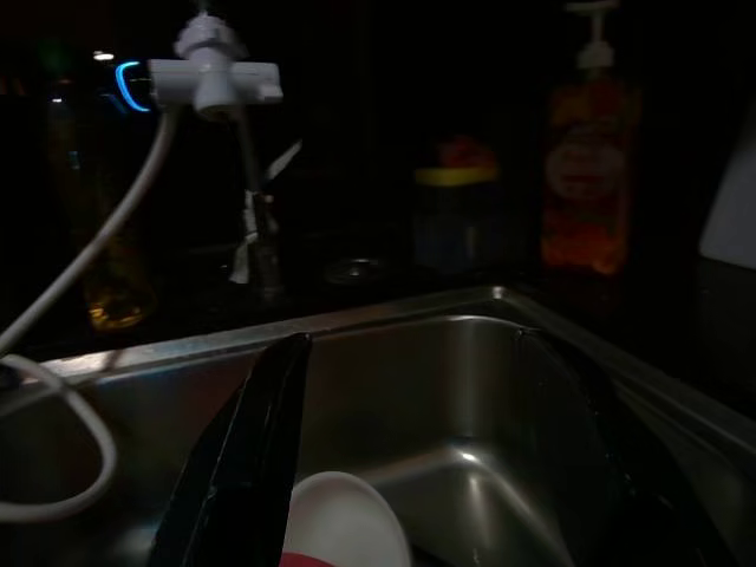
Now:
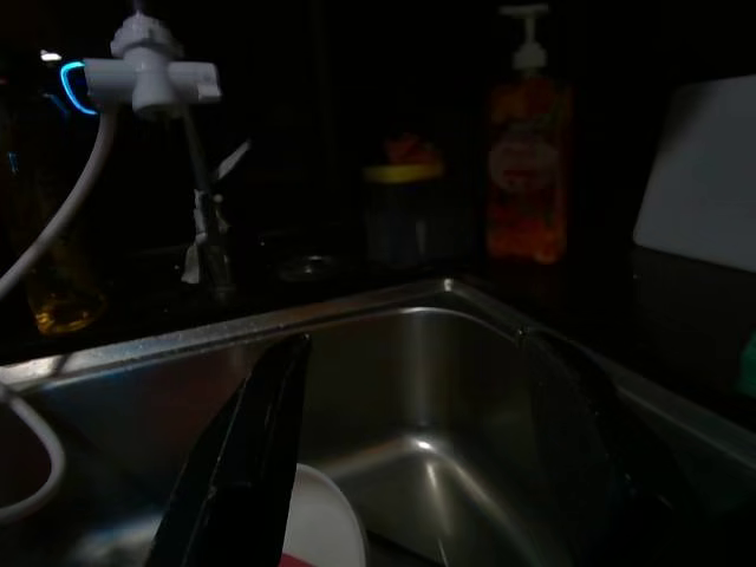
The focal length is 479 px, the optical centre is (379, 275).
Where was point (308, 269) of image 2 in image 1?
[355, 272]
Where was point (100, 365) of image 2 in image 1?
[150, 362]
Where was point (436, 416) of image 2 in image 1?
[483, 427]
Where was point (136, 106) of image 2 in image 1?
[198, 106]
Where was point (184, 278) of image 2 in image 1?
[233, 277]
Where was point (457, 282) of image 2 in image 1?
[508, 290]
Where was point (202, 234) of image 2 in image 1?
[253, 234]
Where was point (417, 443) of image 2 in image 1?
[462, 454]
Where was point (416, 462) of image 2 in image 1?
[460, 474]
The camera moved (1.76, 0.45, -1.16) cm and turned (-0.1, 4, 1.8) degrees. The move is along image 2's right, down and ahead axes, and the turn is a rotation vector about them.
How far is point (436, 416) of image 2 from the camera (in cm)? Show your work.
Match in image 1: (483, 427)
Lens distortion: small
Without the rotation = (483, 427) rotated by (0.1, -4, -1.8) degrees = (453, 421)
Parallax in x = 453 - 436 = 17 px
Pixels from centre = 453 - 379 = 74 px
Depth = (focal length * move right - pixels from centre * move ahead) / parallax = (479 * 1.76 - 74 * (-1.16)) / 17 = (843.04 - (-85.84)) / 17 = 928.88 / 17 = 54.6 cm
